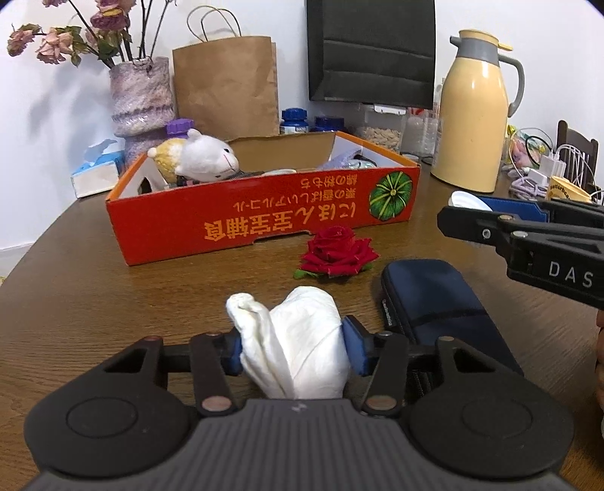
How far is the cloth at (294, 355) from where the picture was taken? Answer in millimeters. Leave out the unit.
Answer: 120
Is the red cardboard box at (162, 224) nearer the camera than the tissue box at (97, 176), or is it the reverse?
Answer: red cardboard box
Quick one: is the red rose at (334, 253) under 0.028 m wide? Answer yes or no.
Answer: no
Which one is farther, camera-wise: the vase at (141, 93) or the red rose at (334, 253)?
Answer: vase
